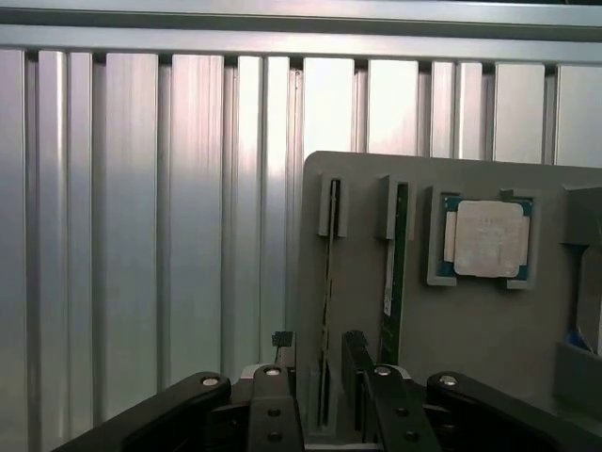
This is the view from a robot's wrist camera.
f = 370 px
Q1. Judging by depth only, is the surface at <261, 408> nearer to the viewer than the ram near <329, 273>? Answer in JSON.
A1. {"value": true}

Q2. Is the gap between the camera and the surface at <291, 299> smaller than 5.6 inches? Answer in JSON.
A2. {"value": false}

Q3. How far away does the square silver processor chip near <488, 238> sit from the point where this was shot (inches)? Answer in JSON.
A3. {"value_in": 8.3}

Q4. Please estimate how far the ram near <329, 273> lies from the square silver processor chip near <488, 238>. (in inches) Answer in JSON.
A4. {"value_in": 3.7}

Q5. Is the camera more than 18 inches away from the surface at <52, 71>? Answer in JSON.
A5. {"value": false}

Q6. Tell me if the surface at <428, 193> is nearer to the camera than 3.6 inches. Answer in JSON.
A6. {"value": false}

